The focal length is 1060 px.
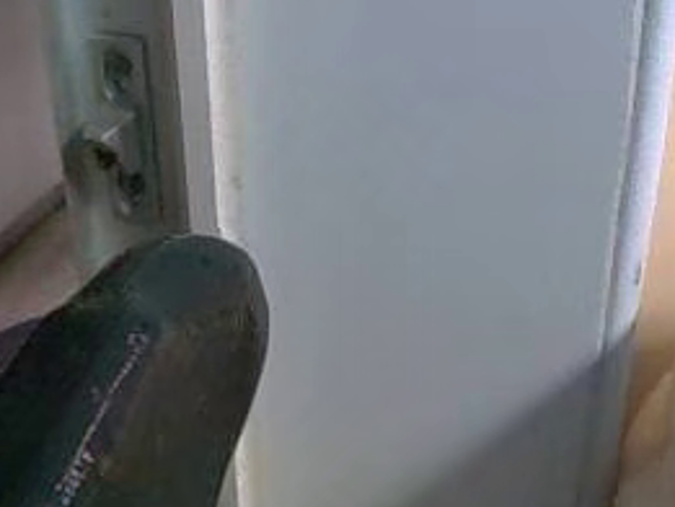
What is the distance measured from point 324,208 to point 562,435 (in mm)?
117

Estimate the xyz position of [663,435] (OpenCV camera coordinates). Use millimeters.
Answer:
(112, 63, 352)

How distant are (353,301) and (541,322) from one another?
0.063 m

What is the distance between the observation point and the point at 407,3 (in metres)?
0.295

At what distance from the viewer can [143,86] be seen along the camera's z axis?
0.319 meters

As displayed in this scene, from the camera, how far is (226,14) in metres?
0.309

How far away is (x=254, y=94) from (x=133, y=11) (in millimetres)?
42

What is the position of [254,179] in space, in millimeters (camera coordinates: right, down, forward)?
(-25, -23, 336)

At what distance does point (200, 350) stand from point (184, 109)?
24.0 centimetres

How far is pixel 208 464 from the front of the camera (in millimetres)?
92

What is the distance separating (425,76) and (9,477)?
252 millimetres

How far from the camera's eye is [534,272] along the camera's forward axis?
33.2 centimetres

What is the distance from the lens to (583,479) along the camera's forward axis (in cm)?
37.1

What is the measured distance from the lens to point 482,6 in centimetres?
29.0

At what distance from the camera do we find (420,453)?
1.248 ft

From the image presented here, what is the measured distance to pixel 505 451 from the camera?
1.221 ft

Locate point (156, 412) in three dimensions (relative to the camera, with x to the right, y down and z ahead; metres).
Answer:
(-0.012, 0.011, 0.077)
